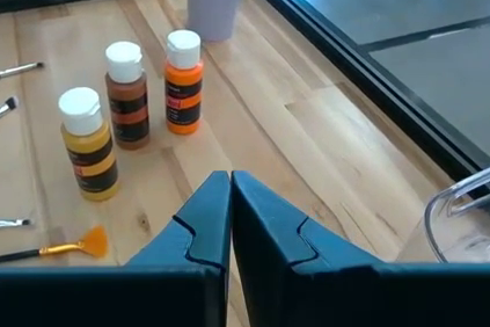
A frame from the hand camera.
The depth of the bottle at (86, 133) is 25.5 centimeters.
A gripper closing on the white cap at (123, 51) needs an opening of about 2.5 centimeters.
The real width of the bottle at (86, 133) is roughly 3.1 centimeters.
